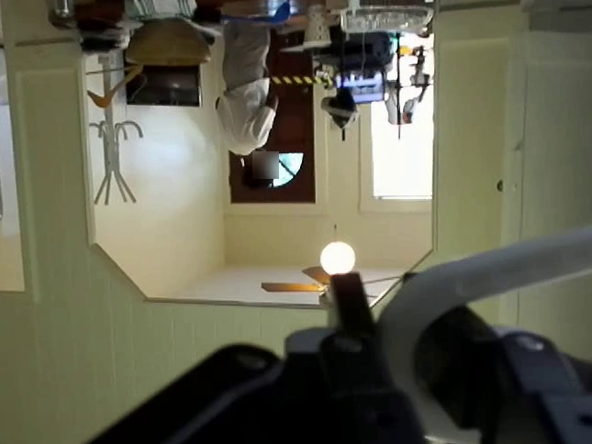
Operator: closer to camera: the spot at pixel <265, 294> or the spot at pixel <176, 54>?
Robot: The spot at pixel <176, 54>
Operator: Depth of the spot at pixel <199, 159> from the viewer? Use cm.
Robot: 481 cm
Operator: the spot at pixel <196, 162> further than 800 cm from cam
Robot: No
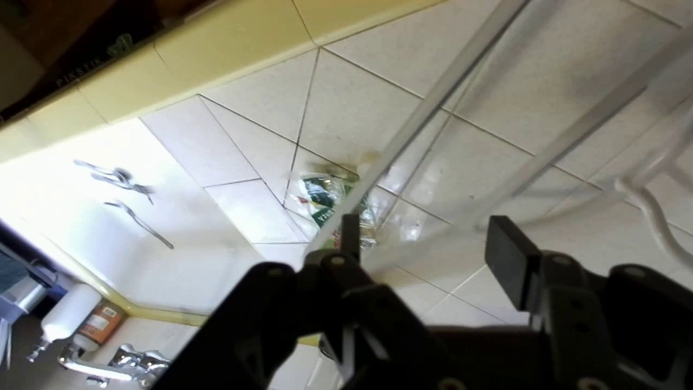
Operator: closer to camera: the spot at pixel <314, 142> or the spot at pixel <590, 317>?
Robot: The spot at pixel <590, 317>
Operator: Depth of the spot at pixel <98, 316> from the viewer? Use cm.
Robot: 111 cm
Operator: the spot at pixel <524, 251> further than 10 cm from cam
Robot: Yes
